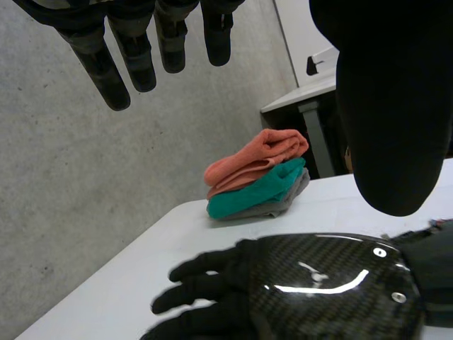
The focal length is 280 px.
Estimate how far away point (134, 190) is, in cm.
80.8
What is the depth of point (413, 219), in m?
0.431
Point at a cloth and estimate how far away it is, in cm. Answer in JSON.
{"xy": [274, 146], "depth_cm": 58.2}
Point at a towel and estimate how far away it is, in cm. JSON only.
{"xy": [272, 209], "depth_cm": 58.4}
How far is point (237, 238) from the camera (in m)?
0.563
